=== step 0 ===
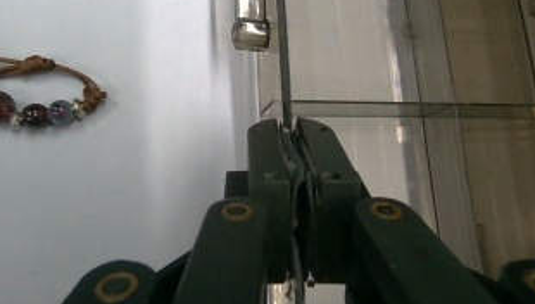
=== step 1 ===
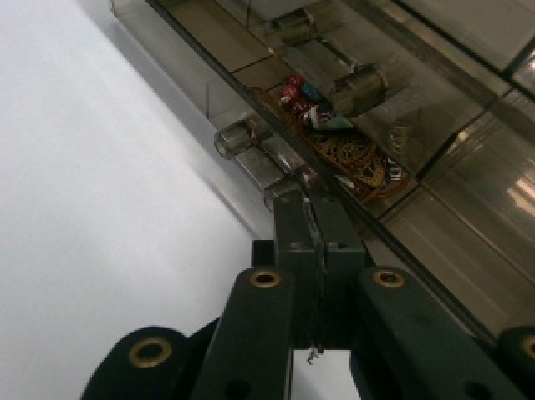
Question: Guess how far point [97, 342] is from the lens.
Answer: 10.3 cm from the camera.

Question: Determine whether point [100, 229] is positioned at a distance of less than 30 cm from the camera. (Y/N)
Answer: Y

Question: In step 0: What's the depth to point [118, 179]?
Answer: It's roughly 12.3 cm from the lens.

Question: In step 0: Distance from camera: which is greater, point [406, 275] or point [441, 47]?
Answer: Point [441, 47] is deeper.

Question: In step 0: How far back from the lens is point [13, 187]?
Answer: Around 11.4 cm.

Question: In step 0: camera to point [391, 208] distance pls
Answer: 7.1 cm.

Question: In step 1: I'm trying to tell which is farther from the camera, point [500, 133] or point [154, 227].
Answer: point [154, 227]

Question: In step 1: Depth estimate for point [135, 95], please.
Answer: I'd estimate 15.0 cm.

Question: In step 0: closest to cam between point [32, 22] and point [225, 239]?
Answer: Pretty sure it's point [225, 239].

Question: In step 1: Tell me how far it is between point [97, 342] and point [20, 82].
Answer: That's roughly 11.1 cm.

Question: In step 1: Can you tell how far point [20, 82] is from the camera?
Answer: Maybe 14.7 cm.

